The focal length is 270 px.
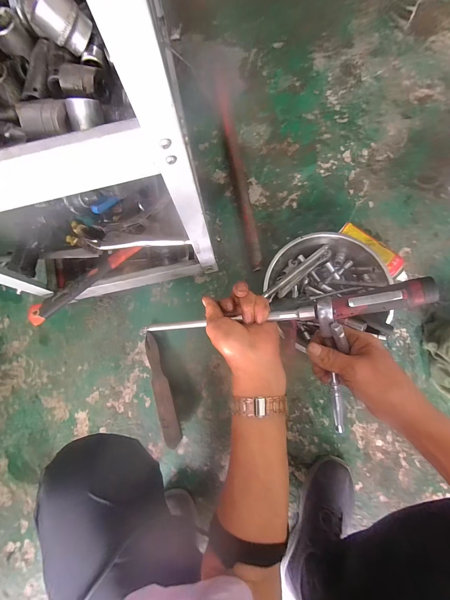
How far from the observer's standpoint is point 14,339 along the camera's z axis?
683 millimetres

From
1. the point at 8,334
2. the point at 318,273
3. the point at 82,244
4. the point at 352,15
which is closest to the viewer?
the point at 82,244

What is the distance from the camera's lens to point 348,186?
2.292ft

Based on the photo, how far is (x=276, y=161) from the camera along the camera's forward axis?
0.72 meters

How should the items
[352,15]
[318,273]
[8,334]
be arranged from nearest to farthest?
1. [318,273]
2. [8,334]
3. [352,15]

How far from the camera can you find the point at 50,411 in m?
0.65

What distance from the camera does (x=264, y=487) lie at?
0.884ft

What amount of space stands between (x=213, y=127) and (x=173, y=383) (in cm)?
68.7

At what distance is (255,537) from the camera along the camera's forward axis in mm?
258

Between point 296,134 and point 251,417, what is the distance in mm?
746

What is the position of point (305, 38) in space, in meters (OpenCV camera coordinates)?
(0.239, -0.773, 0.788)

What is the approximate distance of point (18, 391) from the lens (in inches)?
25.86

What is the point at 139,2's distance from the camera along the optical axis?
0.15 meters

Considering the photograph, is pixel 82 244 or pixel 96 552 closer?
pixel 96 552

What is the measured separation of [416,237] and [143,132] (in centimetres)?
69.9

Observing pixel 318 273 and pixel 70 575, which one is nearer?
pixel 70 575

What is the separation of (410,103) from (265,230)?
1.747 feet

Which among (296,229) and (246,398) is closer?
(246,398)

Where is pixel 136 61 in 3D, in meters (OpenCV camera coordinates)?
(-0.057, -0.154, 0.172)

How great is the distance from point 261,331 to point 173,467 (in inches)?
18.53

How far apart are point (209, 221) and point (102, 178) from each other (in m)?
0.45

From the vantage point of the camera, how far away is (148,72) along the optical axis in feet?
0.59

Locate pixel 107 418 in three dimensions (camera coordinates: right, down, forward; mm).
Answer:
(-279, 280, 632)
